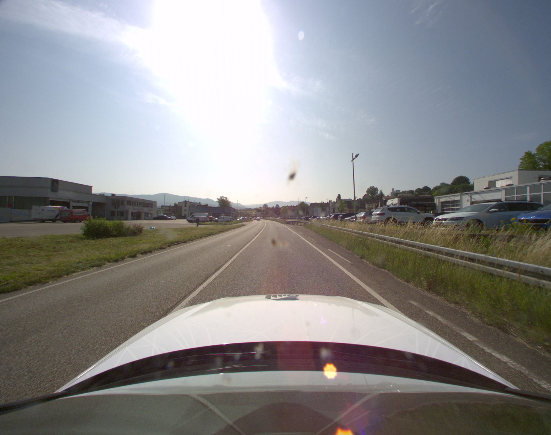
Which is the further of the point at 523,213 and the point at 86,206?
the point at 86,206

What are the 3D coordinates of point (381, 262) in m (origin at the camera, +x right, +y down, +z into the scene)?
(3.12, 1.39, 6.30)

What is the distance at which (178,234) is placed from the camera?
54.2ft

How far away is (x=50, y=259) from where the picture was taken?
23.3 feet

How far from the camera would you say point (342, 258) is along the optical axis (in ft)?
25.2

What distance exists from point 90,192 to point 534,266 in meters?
70.4

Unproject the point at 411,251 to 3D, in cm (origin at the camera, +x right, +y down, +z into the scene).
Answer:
(345, 90, 537)

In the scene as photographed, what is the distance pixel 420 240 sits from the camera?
6.28 metres

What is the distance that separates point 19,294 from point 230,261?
16.0ft

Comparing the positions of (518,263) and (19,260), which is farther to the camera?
(19,260)

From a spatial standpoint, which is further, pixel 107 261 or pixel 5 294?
pixel 107 261

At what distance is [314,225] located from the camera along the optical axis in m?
25.9

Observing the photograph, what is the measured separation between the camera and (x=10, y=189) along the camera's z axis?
40.2 meters

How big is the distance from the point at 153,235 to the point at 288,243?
10380 millimetres

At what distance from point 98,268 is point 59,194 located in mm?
54677

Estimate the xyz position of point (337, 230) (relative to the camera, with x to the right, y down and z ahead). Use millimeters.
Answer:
(3967, 971, 14009)

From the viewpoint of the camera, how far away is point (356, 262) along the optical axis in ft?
23.0

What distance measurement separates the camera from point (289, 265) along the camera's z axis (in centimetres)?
654

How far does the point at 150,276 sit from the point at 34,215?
48309 mm

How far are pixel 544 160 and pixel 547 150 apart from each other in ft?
8.55

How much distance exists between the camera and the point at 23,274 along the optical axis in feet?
17.3

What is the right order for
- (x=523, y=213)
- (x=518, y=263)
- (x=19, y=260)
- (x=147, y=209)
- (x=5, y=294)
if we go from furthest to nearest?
(x=147, y=209) → (x=523, y=213) → (x=19, y=260) → (x=5, y=294) → (x=518, y=263)

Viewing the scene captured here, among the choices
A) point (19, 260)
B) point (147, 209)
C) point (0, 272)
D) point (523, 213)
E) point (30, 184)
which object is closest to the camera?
point (0, 272)
